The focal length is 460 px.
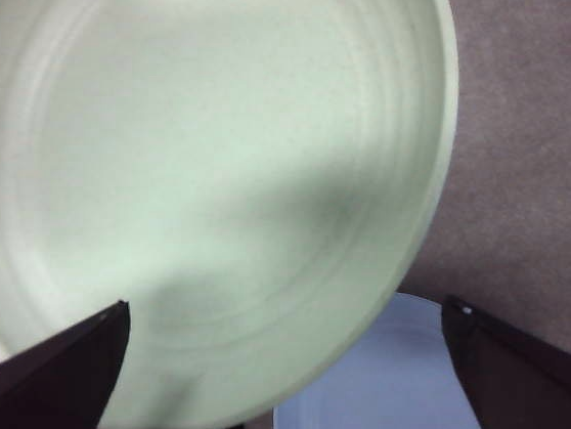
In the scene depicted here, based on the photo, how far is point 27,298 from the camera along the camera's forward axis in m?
0.192

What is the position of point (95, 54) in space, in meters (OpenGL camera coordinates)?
(-0.082, 0.069, -0.203)

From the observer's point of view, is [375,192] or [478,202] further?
[478,202]

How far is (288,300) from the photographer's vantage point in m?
0.170

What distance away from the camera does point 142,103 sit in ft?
0.661

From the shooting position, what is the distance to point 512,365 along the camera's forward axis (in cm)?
9.9

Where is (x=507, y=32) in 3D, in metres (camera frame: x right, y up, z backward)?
(0.132, 0.109, -0.280)

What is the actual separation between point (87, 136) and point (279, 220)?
0.095m

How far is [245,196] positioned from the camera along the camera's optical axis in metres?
0.188

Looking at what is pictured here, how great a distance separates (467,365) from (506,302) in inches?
7.00

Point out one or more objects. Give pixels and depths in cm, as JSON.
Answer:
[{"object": "raised plate", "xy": [198, 177], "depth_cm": 19.4}]

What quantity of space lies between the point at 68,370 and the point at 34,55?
0.518 feet

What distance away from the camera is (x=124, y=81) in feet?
0.665

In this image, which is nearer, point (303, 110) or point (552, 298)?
point (303, 110)

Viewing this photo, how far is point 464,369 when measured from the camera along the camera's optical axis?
12.0cm

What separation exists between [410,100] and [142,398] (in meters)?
0.137

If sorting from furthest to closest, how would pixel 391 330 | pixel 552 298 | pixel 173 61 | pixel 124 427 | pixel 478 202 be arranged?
1. pixel 391 330
2. pixel 478 202
3. pixel 552 298
4. pixel 173 61
5. pixel 124 427

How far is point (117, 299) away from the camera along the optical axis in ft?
0.622
